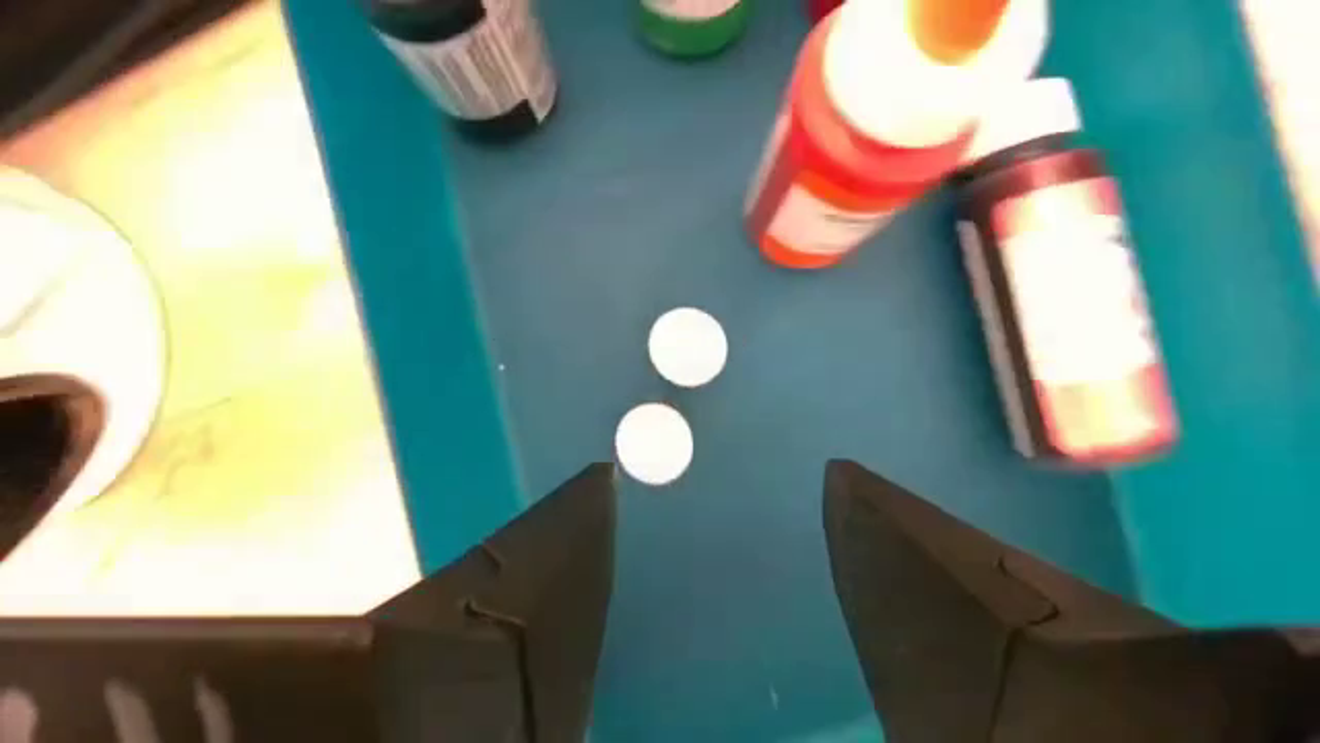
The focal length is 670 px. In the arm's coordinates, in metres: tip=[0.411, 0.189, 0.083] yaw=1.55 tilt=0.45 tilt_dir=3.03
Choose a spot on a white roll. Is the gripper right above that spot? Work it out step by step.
White roll: at (60, 353)
Going straight down, the gripper lands at: (690, 473)
Gap right in the picture ≈ -0.175 m
Gap up in the picture ≈ 0.034 m
Picture right, in the arm's axes = (cos(yaw), sin(yaw)) = (cos(1.55), sin(1.55)) = (0.021, 1.000)
Picture up, in the arm's axes = (-sin(yaw), cos(yaw)) = (-1.000, 0.021)
Move = gap right · picture right + gap up · picture up = -0.175 · (0.021, 1.000) + 0.034 · (-1.000, 0.021) = (-0.038, -0.174) m
New position = tip + move = (0.411, 0.189) + (-0.038, -0.174) = (0.373, 0.015) m
Length of the move = √((-0.038)² + (-0.174)²) = 0.178 m
Lined up (within 0.02 m)? 0.178 ≥ 0.02, so no
